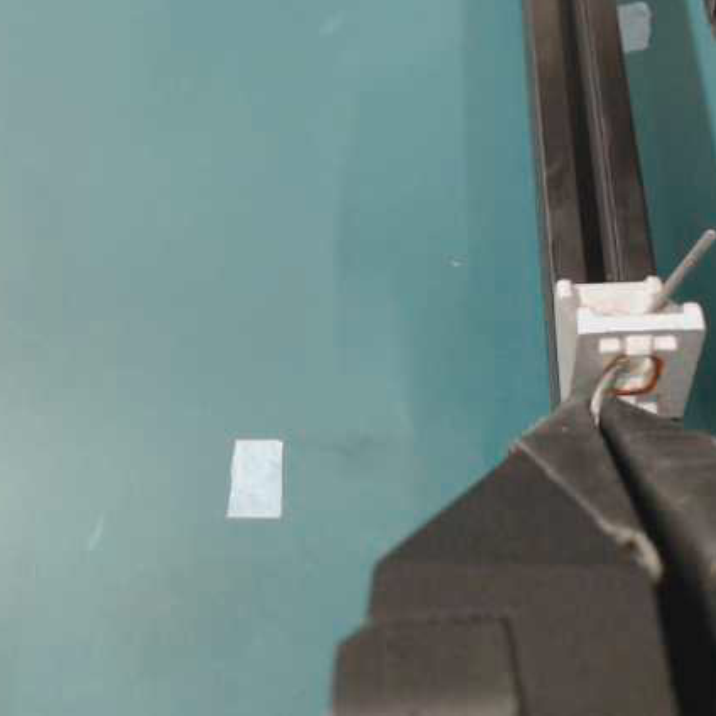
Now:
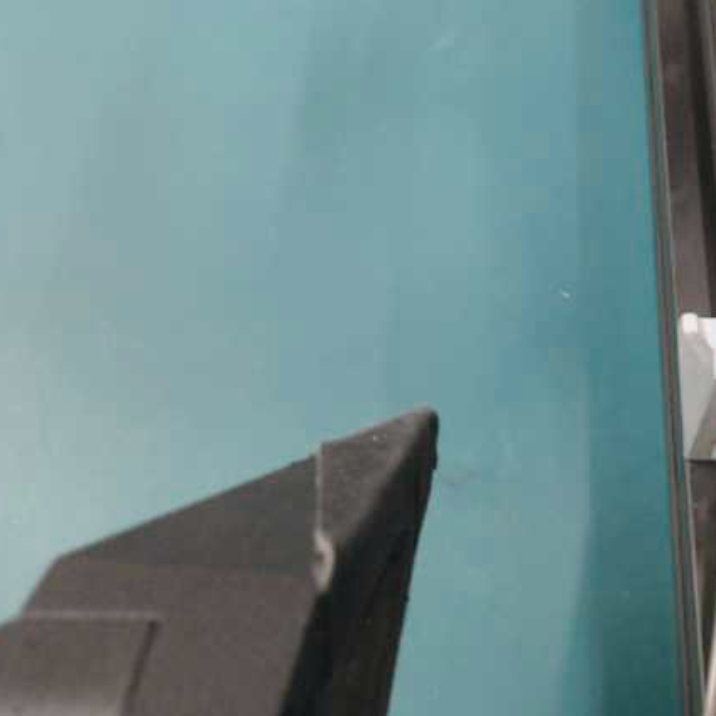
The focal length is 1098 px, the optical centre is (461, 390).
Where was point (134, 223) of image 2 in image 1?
[27, 215]
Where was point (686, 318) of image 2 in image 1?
[560, 285]
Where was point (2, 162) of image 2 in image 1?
out of view
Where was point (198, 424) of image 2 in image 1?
[96, 409]
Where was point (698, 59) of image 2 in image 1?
[573, 39]
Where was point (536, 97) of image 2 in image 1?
[425, 81]
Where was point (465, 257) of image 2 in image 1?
[357, 238]
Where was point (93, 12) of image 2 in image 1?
out of view
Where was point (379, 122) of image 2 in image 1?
[271, 109]
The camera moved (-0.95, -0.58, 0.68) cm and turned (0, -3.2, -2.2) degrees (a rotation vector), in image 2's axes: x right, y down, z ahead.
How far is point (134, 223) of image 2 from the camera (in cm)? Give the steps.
In image 1: (27, 215)
Lens distortion: small
Corrected for the turn = (27, 215) rotated by (0, 3.2, 2.2) degrees = (103, 203)
Disparity in x = 103 − 134 = -31 px
Pixels from centre = 103 − 461 = -358 px
Depth = (focal length × move right − pixels from centre × move ahead) ÷ disparity = (1098 × (-0.95) − (-358) × 0.68) ÷ (-31) = (-1043.1 − (-243.44)) ÷ (-31) = -799.66 ÷ (-31) = 25.8 cm
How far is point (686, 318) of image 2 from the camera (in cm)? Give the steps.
In image 1: (560, 285)
Lens distortion: small
Corrected for the turn = (560, 285) rotated by (0, 3.2, 2.2) degrees = (626, 289)
Disparity in x = 626 − 686 = -60 px
Pixels from centre = 626 − 461 = 165 px
Depth = (focal length × move right − pixels from centre × move ahead) ÷ disparity = (1098 × (-0.95) − 165 × 0.68) ÷ (-60) = (-1043.1 − 112.2) ÷ (-60) = -1155.3 ÷ (-60) = 19.3 cm
